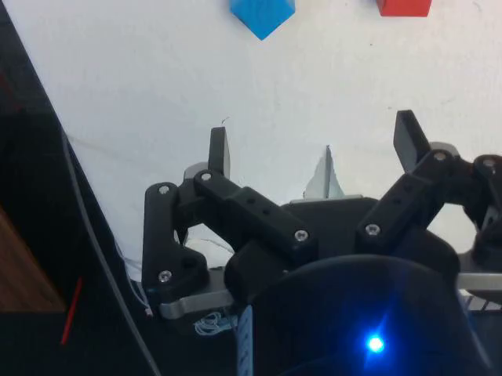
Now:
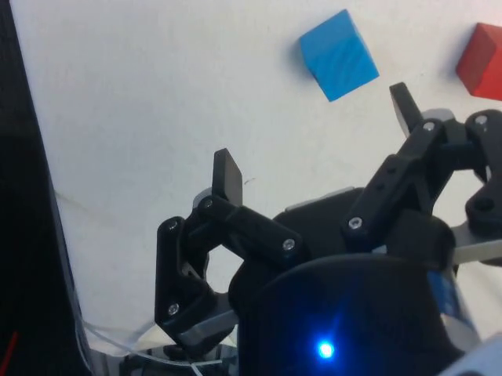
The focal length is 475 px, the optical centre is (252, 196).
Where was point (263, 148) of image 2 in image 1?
[228, 88]
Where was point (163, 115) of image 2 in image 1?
[140, 72]
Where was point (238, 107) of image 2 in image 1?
[198, 56]
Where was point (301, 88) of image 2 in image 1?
[246, 31]
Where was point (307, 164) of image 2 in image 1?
[270, 98]
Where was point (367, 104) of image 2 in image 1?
[306, 36]
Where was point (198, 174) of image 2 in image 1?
[181, 118]
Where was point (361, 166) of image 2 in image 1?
[317, 93]
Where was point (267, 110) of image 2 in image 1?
[223, 54]
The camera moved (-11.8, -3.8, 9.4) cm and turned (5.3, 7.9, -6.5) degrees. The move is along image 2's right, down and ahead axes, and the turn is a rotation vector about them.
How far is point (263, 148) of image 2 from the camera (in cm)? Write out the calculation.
In image 1: (228, 88)
Lens distortion: small
Without the rotation = (228, 88) rotated by (-5.3, -7.9, 6.5) degrees = (173, 126)
Disparity in x = 173 - 263 = -90 px
Pixels from centre = 173 - 252 = -79 px
Depth = (focal length · move right - pixels from centre · move ahead) / disparity = (475 · (-11.8) - (-79) · 9.4) / (-90) = (-5605 - (-742.6)) / (-90) = -4862.4 / (-90) = 54.0 cm
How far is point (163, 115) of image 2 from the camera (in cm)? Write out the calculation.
In image 1: (140, 72)
Lens distortion: small
Without the rotation = (140, 72) rotated by (-5.3, -7.9, 6.5) degrees = (84, 98)
Disparity in x = 84 - 163 = -79 px
Pixels from centre = 84 - 252 = -168 px
Depth = (focal length · move right - pixels from centre · move ahead) / disparity = (475 · (-11.8) - (-168) · 9.4) / (-79) = (-5605 - (-1579.2)) / (-79) = -4025.8 / (-79) = 51.0 cm
